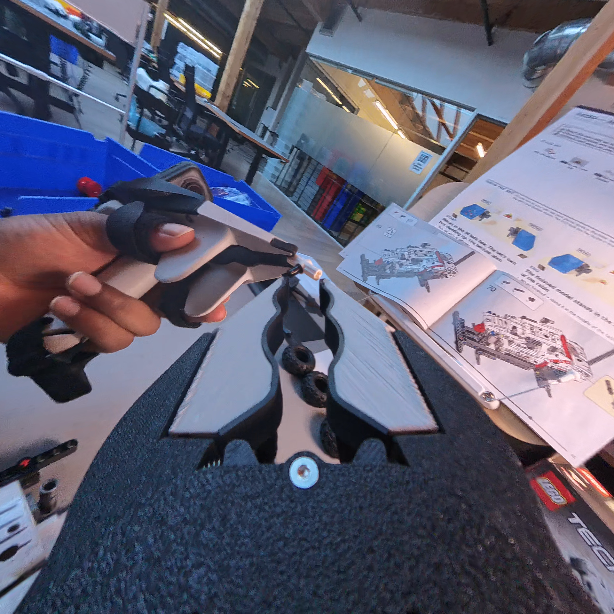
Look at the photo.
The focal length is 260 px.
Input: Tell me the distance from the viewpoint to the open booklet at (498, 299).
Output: 1.1 feet
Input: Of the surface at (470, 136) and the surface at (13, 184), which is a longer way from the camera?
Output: The surface at (470, 136)
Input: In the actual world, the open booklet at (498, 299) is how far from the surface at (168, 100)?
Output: 9.4 feet
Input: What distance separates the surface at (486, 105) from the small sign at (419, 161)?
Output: 2.9 feet
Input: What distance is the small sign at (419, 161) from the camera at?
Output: 12.3 feet
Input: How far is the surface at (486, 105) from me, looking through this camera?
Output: 10.3 feet
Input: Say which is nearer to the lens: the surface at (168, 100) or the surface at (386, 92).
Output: The surface at (168, 100)
